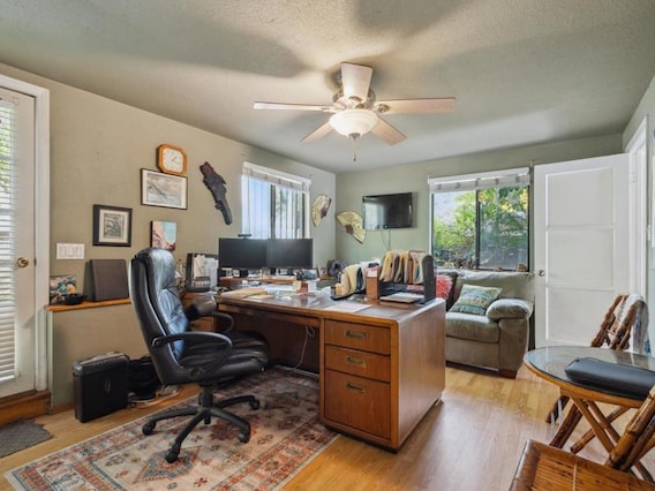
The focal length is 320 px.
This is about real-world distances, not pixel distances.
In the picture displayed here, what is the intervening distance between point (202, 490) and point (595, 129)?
4396 millimetres

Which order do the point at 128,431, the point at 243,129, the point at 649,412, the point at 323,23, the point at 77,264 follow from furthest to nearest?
1. the point at 243,129
2. the point at 77,264
3. the point at 128,431
4. the point at 323,23
5. the point at 649,412

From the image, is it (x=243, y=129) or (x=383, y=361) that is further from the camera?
(x=243, y=129)

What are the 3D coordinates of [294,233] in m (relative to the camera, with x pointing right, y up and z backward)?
(-0.46, 0.17, -4.61)

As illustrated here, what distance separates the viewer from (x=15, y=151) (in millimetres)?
2293

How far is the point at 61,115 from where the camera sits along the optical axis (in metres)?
2.47

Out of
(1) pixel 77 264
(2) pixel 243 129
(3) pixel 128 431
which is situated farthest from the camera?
(2) pixel 243 129

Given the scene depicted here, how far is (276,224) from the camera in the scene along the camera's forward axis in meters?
4.32

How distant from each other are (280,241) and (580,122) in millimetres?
3247

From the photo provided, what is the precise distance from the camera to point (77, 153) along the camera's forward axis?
2558 mm

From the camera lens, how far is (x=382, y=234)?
4.90 metres

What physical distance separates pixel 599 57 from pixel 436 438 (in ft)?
8.48

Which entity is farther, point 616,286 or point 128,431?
point 616,286

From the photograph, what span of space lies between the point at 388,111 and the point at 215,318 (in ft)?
6.67

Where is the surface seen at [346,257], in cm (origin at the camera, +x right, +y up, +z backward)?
(32, -20, -524)

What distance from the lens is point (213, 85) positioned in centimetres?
243

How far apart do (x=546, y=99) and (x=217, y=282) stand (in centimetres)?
342

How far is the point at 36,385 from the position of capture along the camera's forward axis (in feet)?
7.68

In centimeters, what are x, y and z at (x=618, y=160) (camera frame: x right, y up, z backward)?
(270, 78, -282)

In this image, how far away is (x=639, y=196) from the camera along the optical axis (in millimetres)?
2603

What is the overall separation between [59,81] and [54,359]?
200cm

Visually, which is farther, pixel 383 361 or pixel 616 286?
pixel 616 286

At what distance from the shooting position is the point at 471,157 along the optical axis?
13.5 ft
